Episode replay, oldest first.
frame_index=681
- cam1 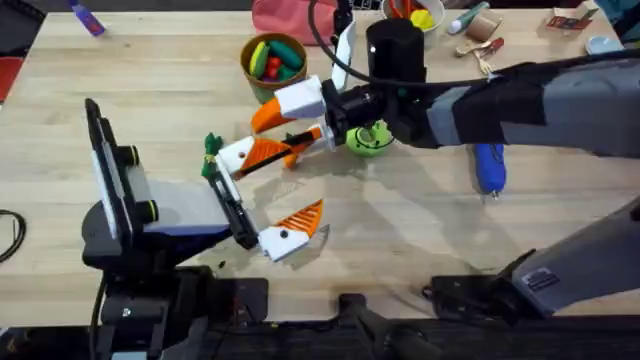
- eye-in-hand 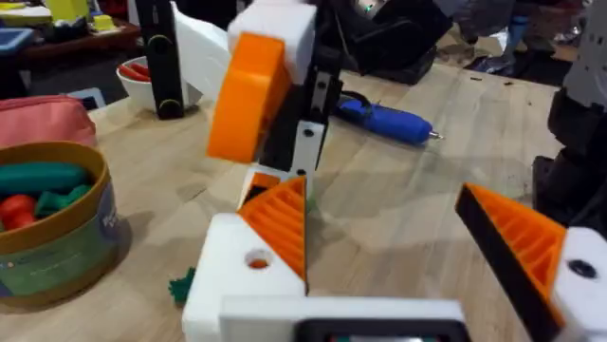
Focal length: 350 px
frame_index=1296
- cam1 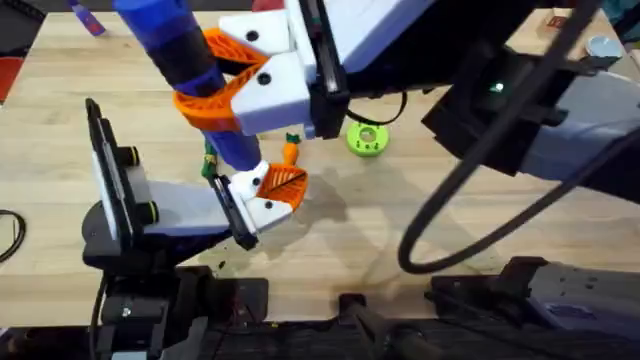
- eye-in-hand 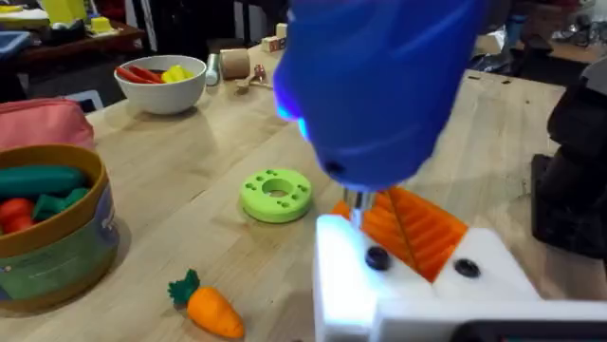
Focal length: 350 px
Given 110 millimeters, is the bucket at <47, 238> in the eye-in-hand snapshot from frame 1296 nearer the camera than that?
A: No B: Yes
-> A
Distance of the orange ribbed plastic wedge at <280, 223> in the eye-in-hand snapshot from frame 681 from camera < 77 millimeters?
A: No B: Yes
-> A
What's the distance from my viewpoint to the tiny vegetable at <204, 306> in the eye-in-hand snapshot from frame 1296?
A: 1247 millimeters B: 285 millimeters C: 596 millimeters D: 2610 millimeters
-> B
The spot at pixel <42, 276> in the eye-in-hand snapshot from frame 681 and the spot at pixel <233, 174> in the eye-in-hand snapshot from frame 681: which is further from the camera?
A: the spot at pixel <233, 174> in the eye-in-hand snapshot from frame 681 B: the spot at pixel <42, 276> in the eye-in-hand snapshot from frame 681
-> A
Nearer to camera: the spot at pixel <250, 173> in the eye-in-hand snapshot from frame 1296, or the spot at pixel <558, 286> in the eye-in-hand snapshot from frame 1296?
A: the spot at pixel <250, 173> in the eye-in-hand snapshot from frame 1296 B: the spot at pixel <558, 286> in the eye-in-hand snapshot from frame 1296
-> B
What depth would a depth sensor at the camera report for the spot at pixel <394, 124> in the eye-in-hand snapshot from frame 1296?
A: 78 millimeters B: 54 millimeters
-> A
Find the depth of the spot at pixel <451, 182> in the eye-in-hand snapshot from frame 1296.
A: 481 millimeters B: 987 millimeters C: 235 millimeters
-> A
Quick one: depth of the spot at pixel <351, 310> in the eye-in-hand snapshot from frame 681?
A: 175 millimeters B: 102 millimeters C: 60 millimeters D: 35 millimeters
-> B
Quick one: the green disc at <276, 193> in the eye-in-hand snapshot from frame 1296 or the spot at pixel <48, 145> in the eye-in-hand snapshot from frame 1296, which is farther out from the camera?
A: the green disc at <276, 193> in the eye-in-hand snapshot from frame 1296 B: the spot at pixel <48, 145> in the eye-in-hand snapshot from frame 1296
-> A
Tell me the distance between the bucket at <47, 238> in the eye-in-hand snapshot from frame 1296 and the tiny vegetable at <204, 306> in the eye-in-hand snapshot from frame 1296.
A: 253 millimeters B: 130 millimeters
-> B
